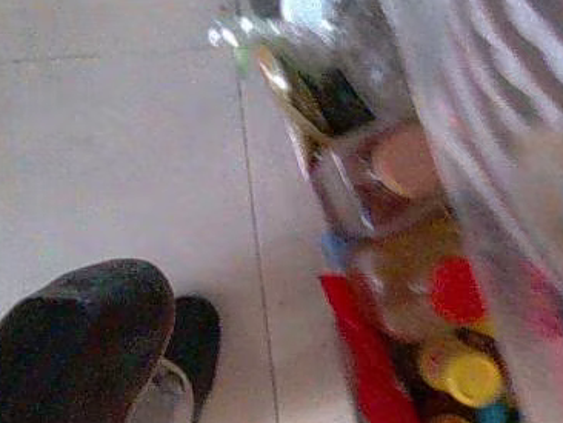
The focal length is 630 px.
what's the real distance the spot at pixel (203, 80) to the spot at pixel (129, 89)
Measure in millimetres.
78 mm or so.

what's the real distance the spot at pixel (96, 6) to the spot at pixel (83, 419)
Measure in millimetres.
673 mm or so.

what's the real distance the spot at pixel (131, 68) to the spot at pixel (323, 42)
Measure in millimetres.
295 mm or so.

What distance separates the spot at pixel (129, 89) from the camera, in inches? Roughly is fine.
Approximately 27 in.

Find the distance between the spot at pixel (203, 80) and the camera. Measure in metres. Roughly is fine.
Depth: 0.68 m.

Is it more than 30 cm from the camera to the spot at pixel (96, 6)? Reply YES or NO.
YES

